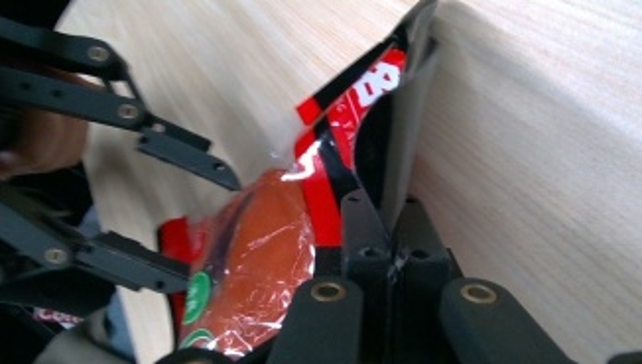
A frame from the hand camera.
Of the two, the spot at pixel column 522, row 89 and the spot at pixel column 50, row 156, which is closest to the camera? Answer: The spot at pixel column 522, row 89
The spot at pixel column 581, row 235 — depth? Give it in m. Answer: About 0.103 m
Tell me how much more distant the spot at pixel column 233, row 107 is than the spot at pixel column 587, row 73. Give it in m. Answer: About 0.096 m
